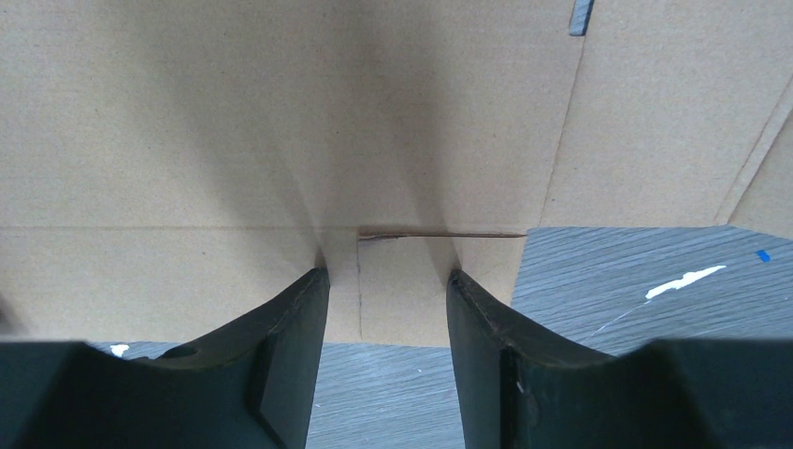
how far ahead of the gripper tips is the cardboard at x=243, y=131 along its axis 1.3 cm
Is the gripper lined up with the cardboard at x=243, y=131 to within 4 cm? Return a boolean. false
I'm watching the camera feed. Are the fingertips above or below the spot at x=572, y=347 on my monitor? above
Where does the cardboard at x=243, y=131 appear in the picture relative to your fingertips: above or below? above
